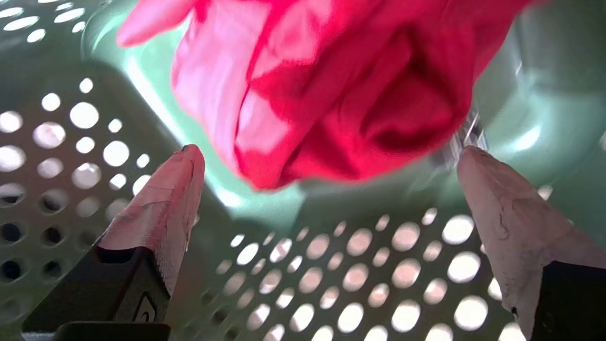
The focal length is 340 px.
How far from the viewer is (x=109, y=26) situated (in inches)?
9.76

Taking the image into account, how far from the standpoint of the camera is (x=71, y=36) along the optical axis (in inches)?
9.34

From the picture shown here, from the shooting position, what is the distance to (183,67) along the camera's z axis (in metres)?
0.210

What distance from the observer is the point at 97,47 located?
257 mm

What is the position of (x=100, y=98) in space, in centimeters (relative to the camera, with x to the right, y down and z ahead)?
(-16.2, -5.8, 27.4)

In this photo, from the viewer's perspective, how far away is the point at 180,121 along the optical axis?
0.305 metres

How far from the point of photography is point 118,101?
0.928 feet

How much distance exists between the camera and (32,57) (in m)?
0.229

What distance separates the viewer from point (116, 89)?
0.917 feet

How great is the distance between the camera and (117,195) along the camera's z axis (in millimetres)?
271
